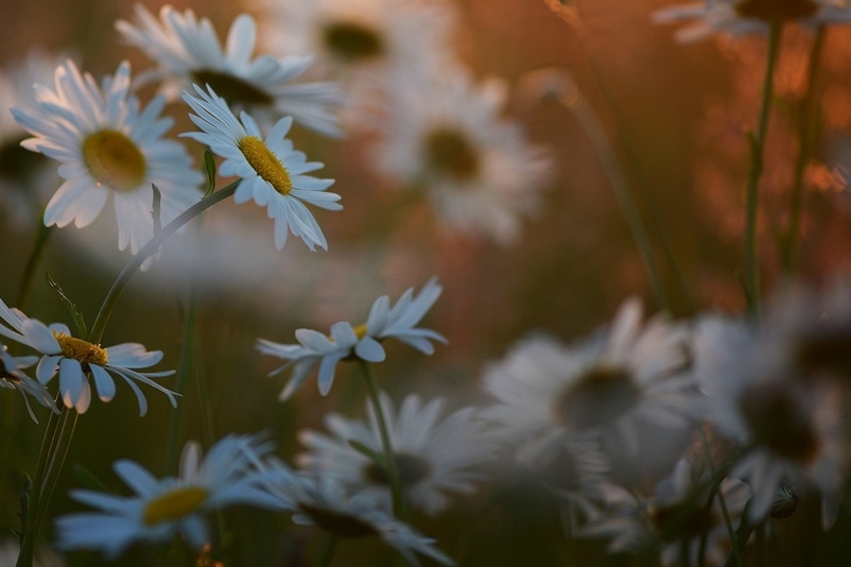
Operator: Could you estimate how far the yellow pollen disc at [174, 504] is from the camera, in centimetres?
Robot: Around 27.0 centimetres.
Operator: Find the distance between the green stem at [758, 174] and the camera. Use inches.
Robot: I'd say 14.9 inches.
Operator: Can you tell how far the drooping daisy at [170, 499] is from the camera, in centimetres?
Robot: Approximately 27.2 centimetres.
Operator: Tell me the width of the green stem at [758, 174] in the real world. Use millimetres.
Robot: Best guess: 3 millimetres.
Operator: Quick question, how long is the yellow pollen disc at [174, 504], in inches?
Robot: 0.5 inches, roughly.
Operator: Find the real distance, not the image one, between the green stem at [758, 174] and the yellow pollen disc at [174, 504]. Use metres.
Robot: About 0.196 metres apart.
